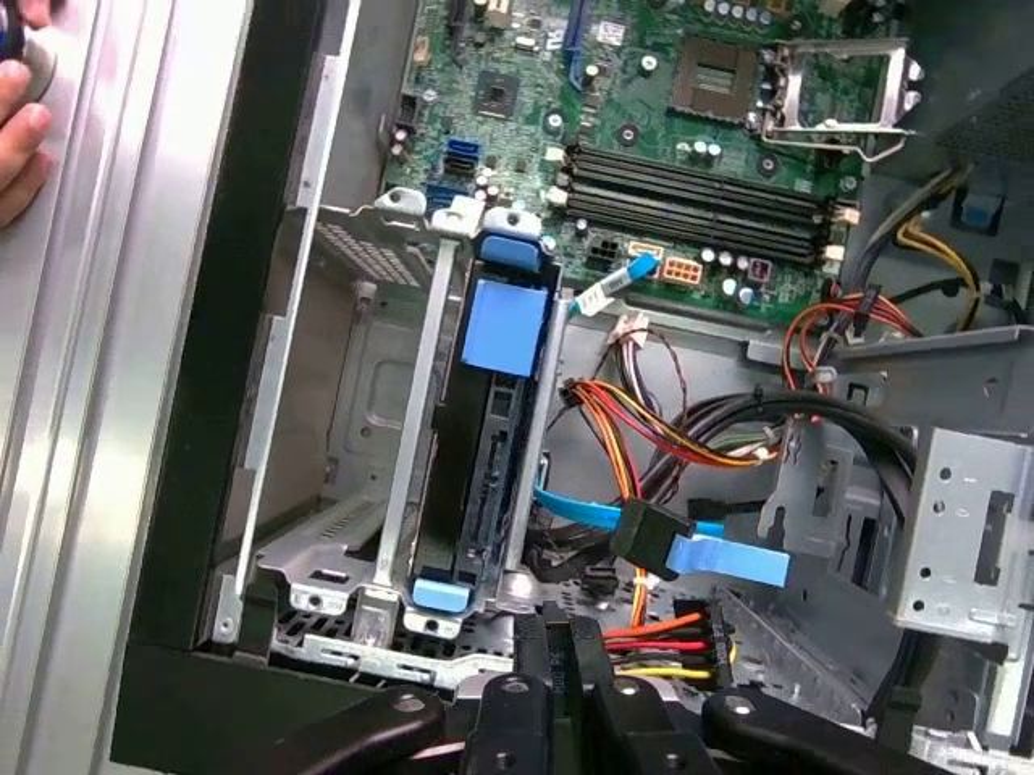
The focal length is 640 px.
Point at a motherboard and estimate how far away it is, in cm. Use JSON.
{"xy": [608, 117], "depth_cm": 33.1}
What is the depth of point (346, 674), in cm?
18.1
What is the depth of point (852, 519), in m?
0.337
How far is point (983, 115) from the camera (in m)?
0.270
